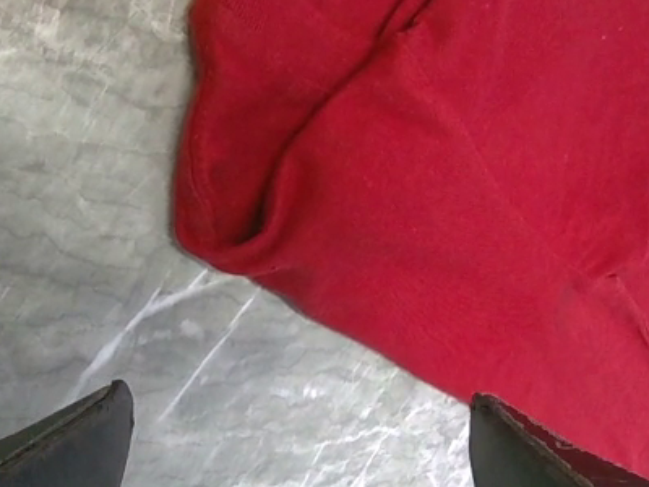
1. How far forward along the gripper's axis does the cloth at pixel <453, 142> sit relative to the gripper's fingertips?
10.6 cm
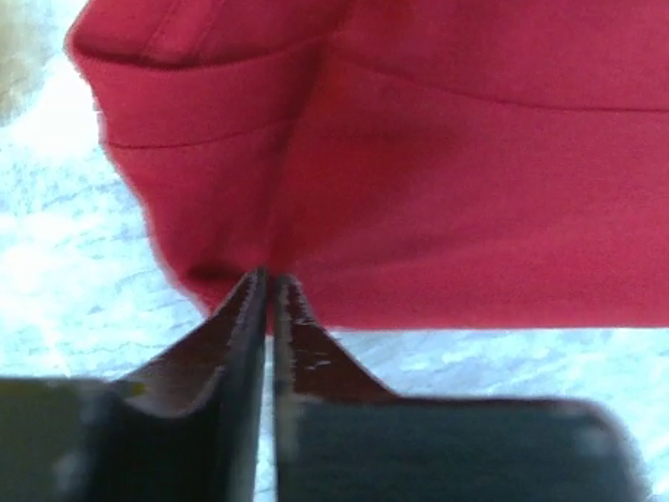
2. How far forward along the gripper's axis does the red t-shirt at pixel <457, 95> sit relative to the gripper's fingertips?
4.1 cm
